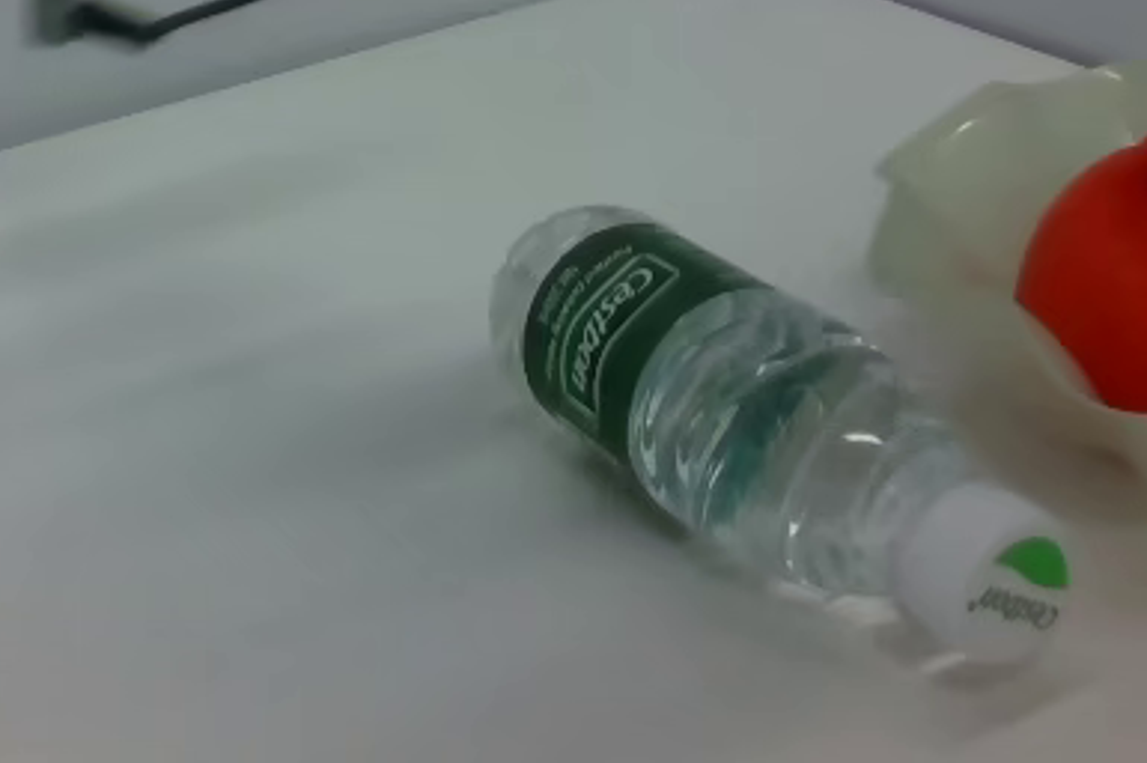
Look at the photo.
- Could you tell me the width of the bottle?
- About 57 millimeters.
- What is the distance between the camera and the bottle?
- Roughly 391 millimeters from the viewpoint.
